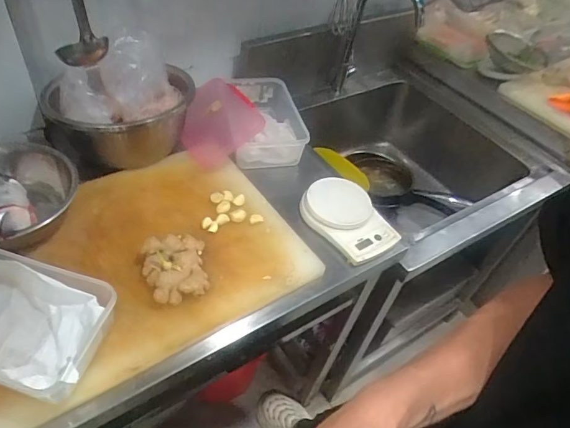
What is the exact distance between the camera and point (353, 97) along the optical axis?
133.8 cm

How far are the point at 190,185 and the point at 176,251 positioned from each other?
0.197 m

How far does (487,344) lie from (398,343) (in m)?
1.097

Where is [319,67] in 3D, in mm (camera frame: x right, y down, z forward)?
(98, -427, 1284)

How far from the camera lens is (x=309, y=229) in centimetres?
82.3

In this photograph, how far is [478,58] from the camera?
1.384 m

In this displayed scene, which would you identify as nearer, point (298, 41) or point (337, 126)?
point (298, 41)

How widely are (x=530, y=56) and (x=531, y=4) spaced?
1.283 feet

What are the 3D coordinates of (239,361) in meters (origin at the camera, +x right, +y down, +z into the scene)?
(-0.085, 0.271, 0.797)

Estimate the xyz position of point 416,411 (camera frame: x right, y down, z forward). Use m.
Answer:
(0.100, 0.152, 0.345)

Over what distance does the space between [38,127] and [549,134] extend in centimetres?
123.2

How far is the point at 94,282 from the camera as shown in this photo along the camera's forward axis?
23.36 inches

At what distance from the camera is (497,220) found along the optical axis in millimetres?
1032

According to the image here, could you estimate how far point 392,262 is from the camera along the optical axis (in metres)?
0.842

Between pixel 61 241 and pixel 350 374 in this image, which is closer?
pixel 61 241

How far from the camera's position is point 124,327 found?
62.6 cm

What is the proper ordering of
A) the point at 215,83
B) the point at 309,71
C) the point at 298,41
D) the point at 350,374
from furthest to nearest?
the point at 350,374
the point at 309,71
the point at 298,41
the point at 215,83

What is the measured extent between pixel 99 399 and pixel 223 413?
0.841 meters

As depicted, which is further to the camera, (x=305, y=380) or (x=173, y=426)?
(x=305, y=380)

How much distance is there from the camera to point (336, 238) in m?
0.815

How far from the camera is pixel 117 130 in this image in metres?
0.775

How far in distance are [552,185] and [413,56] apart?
0.556 m

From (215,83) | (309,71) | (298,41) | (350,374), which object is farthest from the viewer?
(350,374)
